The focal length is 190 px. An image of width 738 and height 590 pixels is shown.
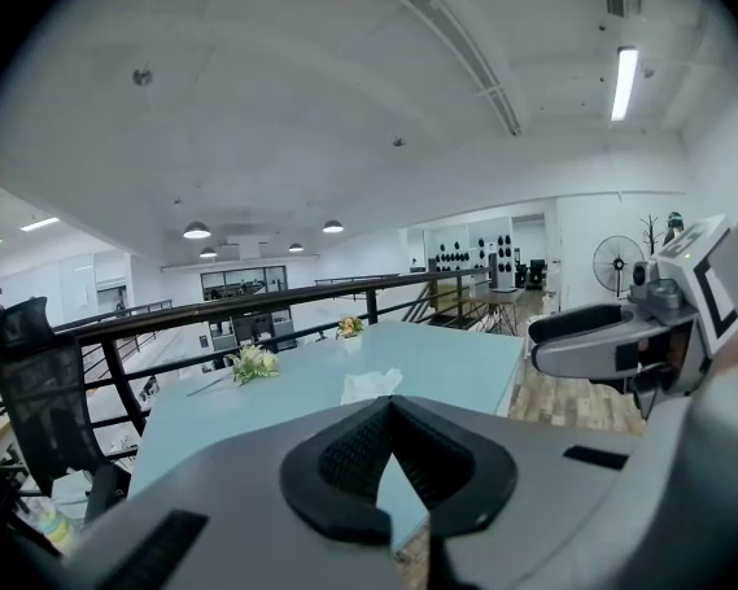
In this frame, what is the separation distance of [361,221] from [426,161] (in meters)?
2.092

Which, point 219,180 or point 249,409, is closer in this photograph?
point 249,409

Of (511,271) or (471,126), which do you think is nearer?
(471,126)

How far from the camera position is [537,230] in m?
3.764

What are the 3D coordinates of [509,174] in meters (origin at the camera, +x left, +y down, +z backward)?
(-2.314, -2.063, -2.512)

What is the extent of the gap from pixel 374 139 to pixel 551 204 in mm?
3891

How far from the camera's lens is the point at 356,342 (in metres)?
0.745

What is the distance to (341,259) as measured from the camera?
17.955 feet

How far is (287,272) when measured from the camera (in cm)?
559.0

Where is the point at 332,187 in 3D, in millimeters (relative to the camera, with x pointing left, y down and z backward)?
(915, -2621, -4420)

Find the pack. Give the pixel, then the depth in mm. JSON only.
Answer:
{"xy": [370, 384], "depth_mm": 426}

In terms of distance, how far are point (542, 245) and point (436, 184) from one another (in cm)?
314.9

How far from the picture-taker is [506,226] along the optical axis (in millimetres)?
4077

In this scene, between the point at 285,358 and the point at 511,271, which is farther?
the point at 511,271

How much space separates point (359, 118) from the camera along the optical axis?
2.385 meters

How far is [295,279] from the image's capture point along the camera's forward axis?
5.586m

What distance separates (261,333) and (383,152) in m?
6.438

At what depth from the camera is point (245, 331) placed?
6.050 metres
